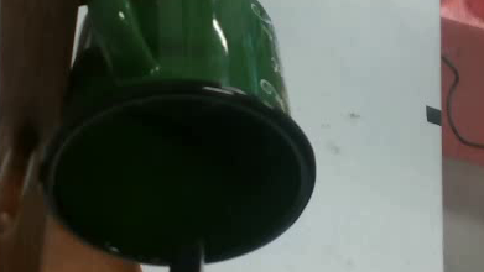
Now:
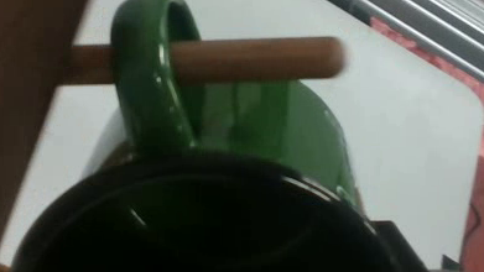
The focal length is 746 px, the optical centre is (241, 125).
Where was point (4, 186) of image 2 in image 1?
[52, 94]
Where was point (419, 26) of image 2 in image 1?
out of view
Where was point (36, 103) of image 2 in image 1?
[64, 20]
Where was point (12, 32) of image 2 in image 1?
out of view
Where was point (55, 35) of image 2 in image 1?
out of view
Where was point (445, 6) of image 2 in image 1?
out of view
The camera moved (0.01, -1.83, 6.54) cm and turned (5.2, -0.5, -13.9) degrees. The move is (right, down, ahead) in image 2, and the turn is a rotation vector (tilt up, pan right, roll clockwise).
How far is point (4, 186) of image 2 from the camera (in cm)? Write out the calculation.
Same point in image 1: (52, 94)
Lens distortion: small
Corrected for the turn = (52, 94) rotated by (-5.2, 0.5, 13.9) degrees = (64, 118)
Shift in y = 118 - 186 = -68 px
Pixels from centre = 118 - 125 = -7 px
Depth = (focal length × move down - pixels from centre × move ahead) / shift = (746 × (-1.83) - (-7) × 6.54) / (-68) = (-1365.18 - (-45.78)) / (-68) = -1319.4 / (-68) = 19.4 cm
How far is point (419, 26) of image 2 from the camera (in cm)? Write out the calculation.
Same point in image 1: out of view, so can't triangulate
Estimated depth ≈ 87.3 cm
